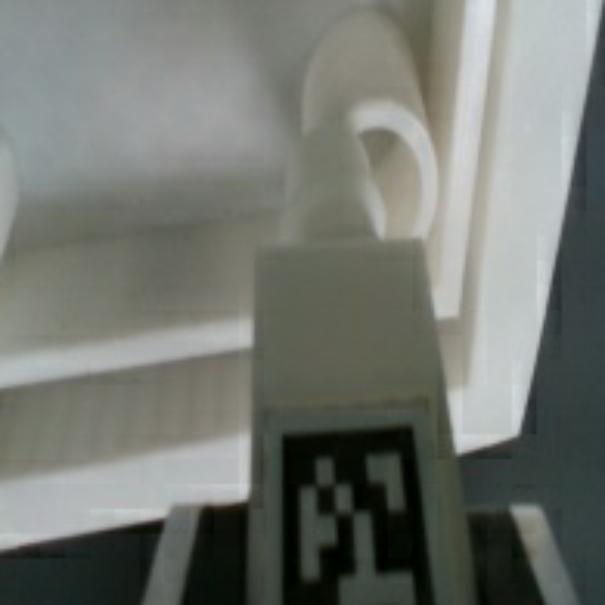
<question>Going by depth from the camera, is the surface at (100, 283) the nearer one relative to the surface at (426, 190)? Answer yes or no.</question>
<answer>No.</answer>
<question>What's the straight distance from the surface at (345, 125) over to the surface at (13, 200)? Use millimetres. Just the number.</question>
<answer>98</answer>
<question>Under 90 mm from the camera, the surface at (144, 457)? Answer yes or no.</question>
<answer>No.</answer>
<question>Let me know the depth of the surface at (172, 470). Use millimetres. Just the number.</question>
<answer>161</answer>
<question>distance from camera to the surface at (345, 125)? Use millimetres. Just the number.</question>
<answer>109</answer>
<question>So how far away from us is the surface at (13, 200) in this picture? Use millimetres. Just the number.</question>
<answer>143</answer>
